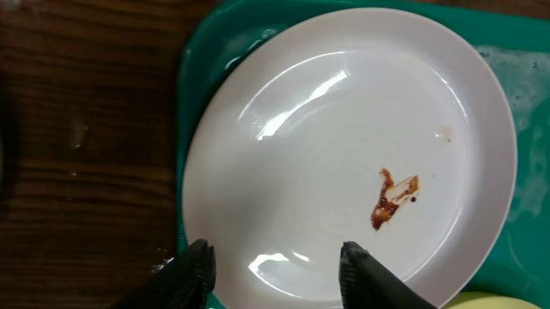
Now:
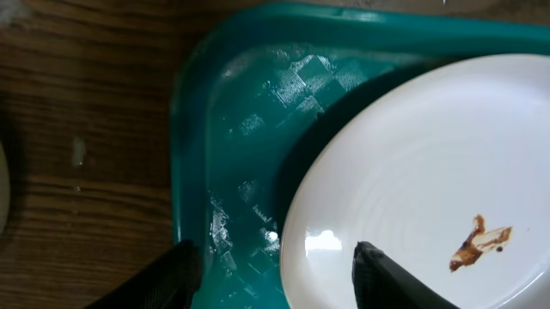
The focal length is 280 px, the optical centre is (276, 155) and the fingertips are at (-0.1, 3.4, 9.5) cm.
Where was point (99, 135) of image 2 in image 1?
[100, 115]
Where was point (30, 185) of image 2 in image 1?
[23, 171]
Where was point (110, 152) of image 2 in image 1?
[110, 132]
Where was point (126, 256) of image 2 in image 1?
[123, 245]
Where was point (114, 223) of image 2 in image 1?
[111, 209]
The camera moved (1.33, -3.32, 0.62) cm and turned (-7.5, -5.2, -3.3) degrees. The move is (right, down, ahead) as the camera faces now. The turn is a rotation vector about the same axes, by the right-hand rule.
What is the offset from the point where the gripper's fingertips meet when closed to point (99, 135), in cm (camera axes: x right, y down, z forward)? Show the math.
Same point in image 1: (100, 115)
Lens distortion: small
Without the rotation = (100, 115) rotated by (7.5, 5.2, 3.3) degrees = (133, 70)
Parallax in y = 70 − 135 = -65 px
Pixels from centre = 70 − 155 = -85 px
Depth = (focal length × move down − pixels from centre × move ahead) / parallax = (280 × (-3.32) − (-85) × 0.62) / (-65) = (-929.6 − (-52.7)) / (-65) = -876.9 / (-65) = 13.5 cm
Right of the camera = (x − centre x) × depth / focal length = (99 − 276) × 13.5 / 280 = -8.5 cm
Down from the camera = (y − centre y) × depth / focal length = (135 − 155) × 13.5 / 280 = -1.0 cm
From the fingertips = (right, down, depth) − fingertips = (-8.5, -1.0, 13.5) − (-0.1, 3.4, 9.5) = (-8.4, -4.4, 4.0) cm
Would the fingertips close on that exact spot? no
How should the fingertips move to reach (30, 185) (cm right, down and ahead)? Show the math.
Same point in image 1: (23, 171)
Lens distortion: small
Without the rotation = (23, 171) rotated by (7.5, 5.2, 3.3) degrees = (65, 122)
Parallax in y = 122 − 185 = -63 px
Pixels from centre = 122 − 155 = -33 px
Depth = (focal length × move down − pixels from centre × move ahead) / parallax = (280 × (-3.32) − (-33) × 0.62) / (-63) = (-929.6 − (-20.46)) / (-63) = -909.14 / (-63) = 14.4 cm
Right of the camera ≈ -12.8 cm
Down from the camera ≈ 1.6 cm
From the fingertips = (right, down, depth) − fingertips = (-12.8, 1.6, 14.4) − (-0.1, 3.4, 9.5) = (-12.7, -1.8, 4.9) cm
Would the fingertips close on that exact spot? no
